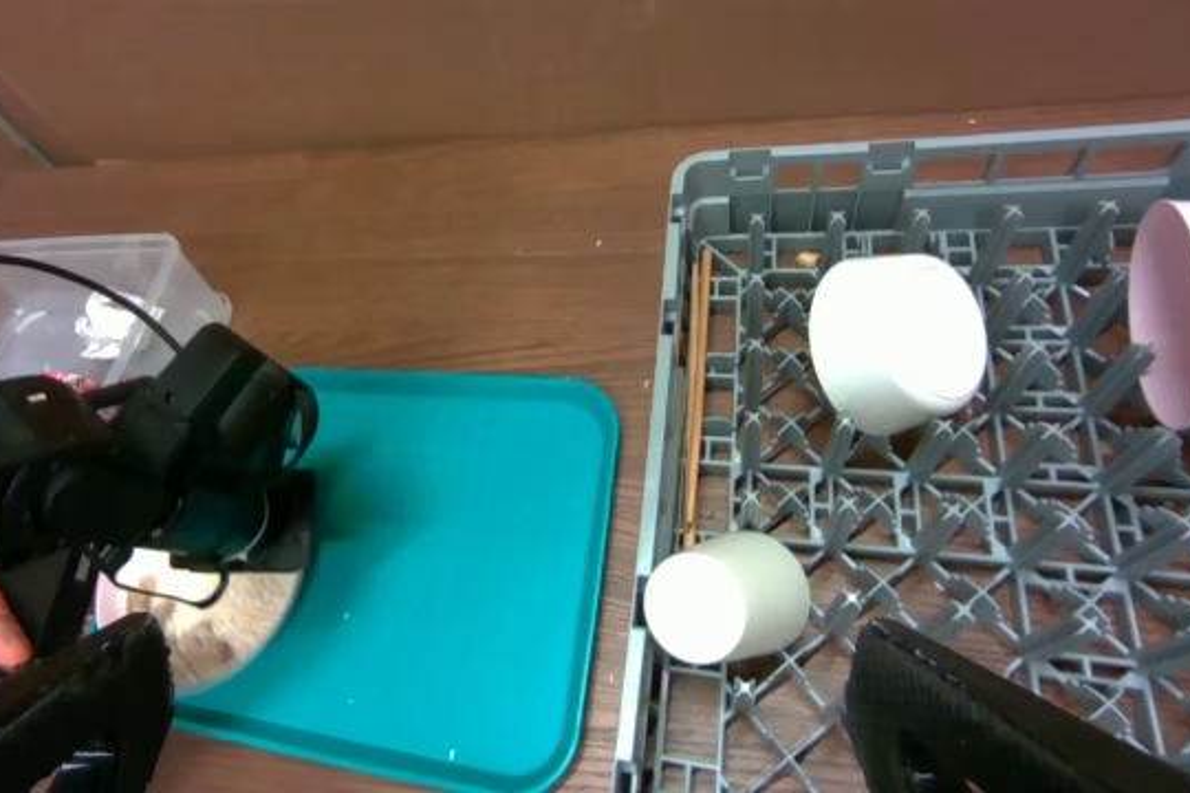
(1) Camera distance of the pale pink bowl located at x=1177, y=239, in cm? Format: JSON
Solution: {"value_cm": 36.4}
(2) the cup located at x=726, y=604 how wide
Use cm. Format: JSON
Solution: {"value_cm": 6.5}
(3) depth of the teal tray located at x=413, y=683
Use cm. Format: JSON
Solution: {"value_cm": 50.6}
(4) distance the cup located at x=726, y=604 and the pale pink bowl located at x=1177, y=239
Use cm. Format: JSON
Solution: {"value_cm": 29.9}
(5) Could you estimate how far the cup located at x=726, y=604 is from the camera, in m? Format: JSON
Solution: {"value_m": 0.368}
